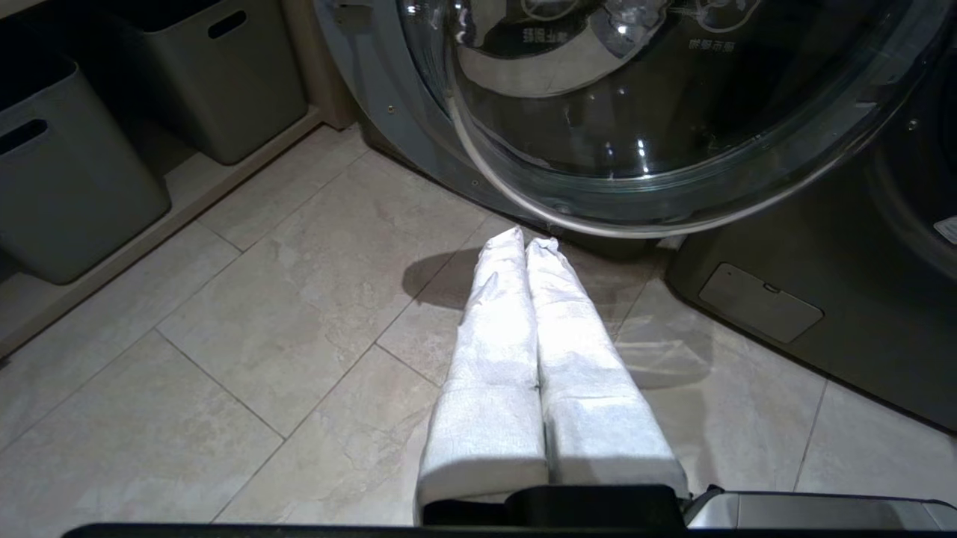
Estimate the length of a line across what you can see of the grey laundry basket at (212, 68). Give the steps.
Real span ≈ 33.2 cm
Opposite edges: (140, 89), (290, 47)
Span in pixels = sqrt((290 - 140)^2 + (89 - 47)^2) = 156 px
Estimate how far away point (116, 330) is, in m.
0.981
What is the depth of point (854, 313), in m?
0.743
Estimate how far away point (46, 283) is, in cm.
91.1
